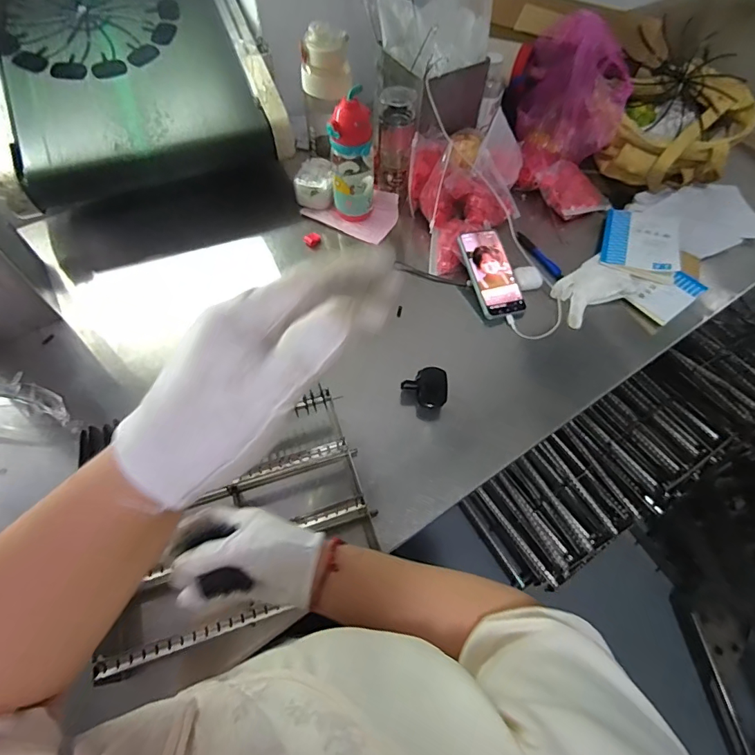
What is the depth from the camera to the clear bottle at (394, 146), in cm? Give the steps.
Opposite edges: (399, 85), (392, 192)
Actual size parallel to the image plane ≈ 19.4 cm
Size in the image = √((399 − 392)² + (192 − 85)²) = 107 px
Focal length ≈ 450 px
Depth = focal length × actual size ÷ size in the image = 450 × 19.4 ÷ 107 = 81.6 cm
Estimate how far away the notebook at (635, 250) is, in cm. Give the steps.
Opposite edges: (598, 255), (680, 255)
Actual size parallel to the image plane ≈ 15.0 cm
Size in the image = 680 − 598 = 82 px
Depth = focal length × actual size ÷ size in the image = 450 × 15.0 ÷ 82 = 82.3 cm
